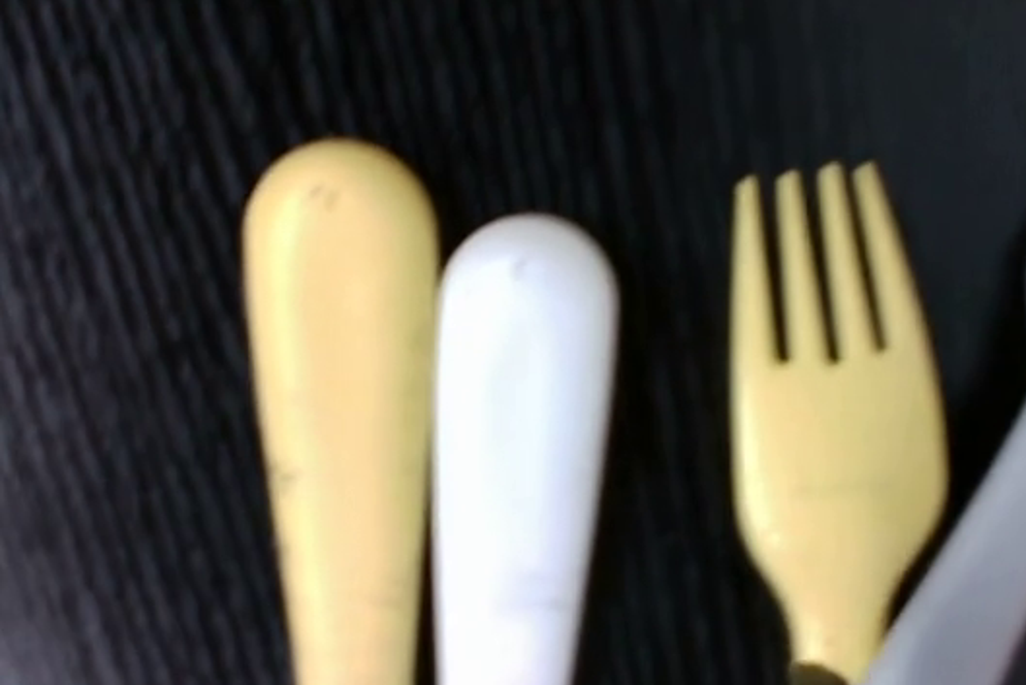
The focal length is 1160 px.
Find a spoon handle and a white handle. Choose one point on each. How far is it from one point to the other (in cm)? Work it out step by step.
Spoon handle: at (338, 216), depth ≈ 13.5 cm
White handle: at (528, 299), depth ≈ 13.8 cm
Gap across the image ≈ 2.4 cm
Depth gap = 13.8 - 13.5 = 0.3 cm
Total distance = √(gap across the image² + depth gap²) = √(2.4² + 0.3²) = 2.4 cm
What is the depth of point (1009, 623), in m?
0.156
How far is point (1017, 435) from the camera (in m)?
0.155
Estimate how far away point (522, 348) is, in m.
0.139
